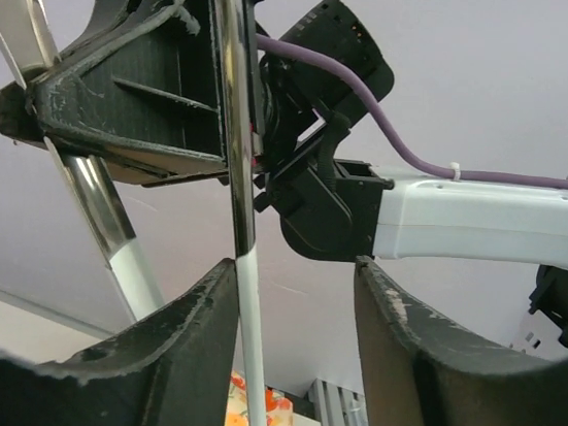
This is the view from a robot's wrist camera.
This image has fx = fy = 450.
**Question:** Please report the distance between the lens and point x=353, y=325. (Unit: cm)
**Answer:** About 72.3 cm

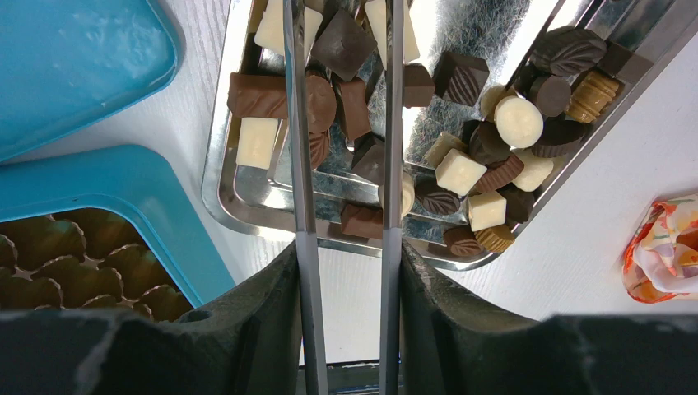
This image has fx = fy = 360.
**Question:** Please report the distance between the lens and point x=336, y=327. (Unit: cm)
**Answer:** About 38.7 cm

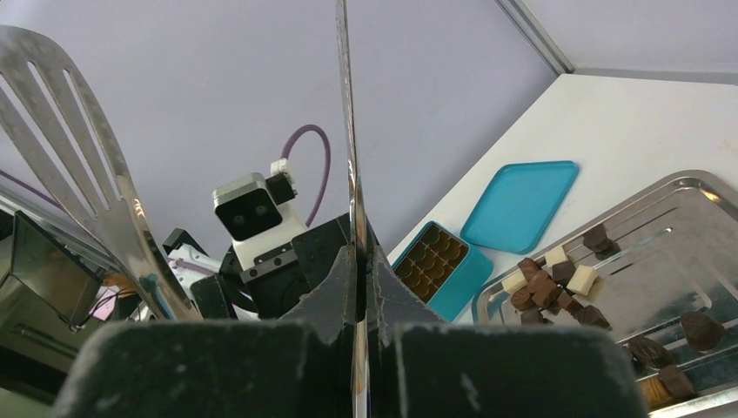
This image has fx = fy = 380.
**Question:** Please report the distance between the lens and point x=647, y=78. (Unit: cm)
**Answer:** About 63.0 cm

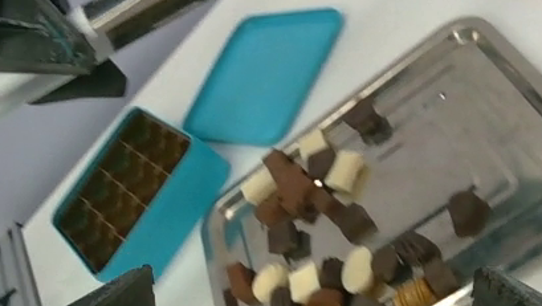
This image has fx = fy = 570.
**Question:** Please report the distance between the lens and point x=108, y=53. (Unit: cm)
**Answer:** About 33.9 cm

